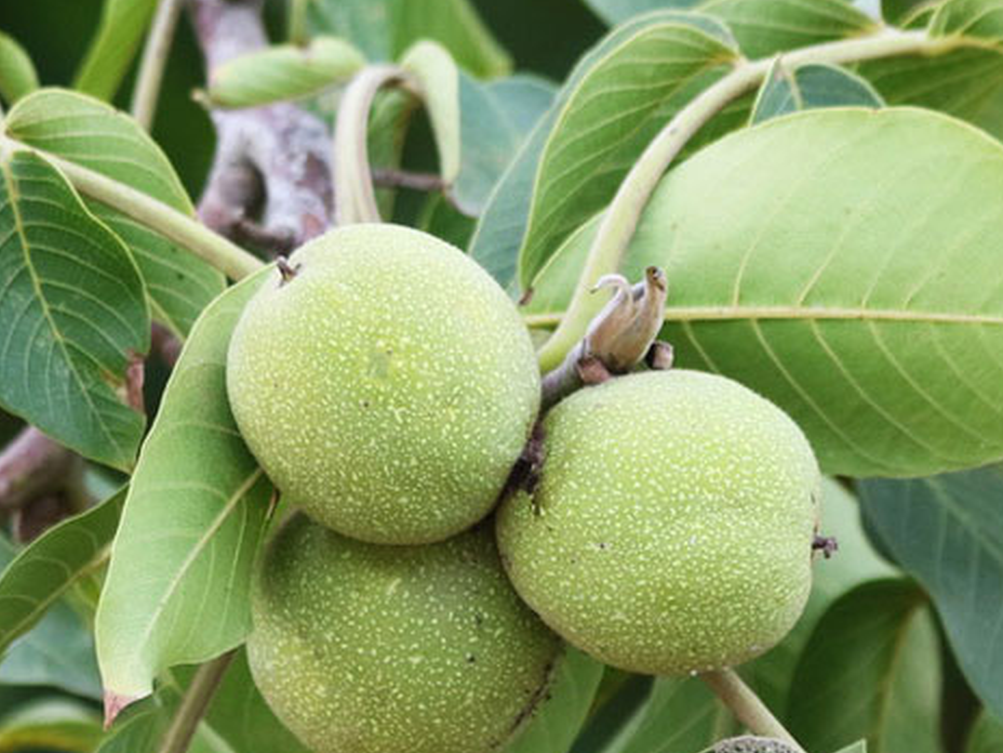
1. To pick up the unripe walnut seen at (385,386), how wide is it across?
It's about 4.2 centimeters across.
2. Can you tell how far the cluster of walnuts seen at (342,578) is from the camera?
About 48.6 centimeters from the camera.
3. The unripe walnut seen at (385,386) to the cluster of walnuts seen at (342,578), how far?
The distance is about 3.7 centimeters.
